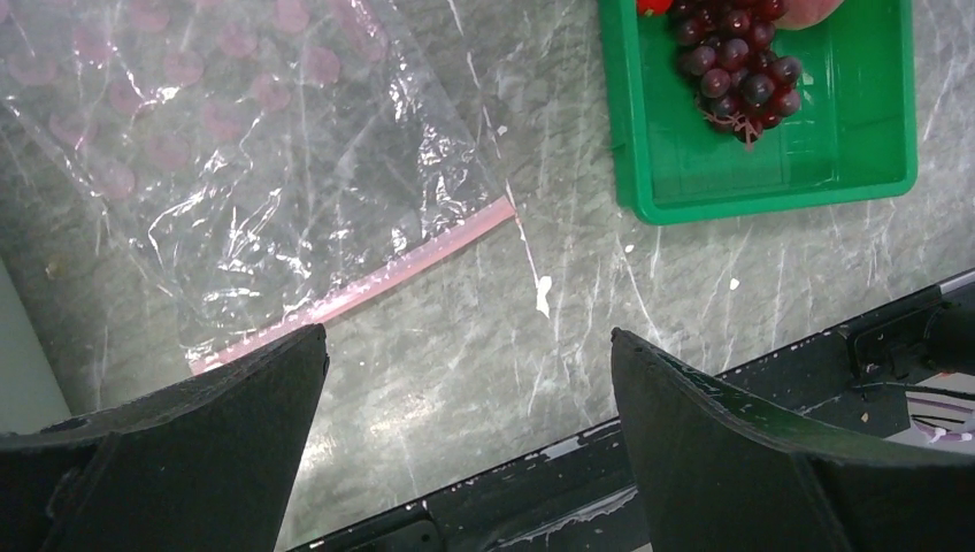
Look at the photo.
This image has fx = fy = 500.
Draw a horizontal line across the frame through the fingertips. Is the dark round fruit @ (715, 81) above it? Yes.
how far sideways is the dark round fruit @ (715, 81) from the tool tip Should be 172 millimeters to the right.
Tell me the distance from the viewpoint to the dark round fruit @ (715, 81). Around 361 millimeters.
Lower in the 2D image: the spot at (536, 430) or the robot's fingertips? In the 2D image, the spot at (536, 430) appears lower than the robot's fingertips.
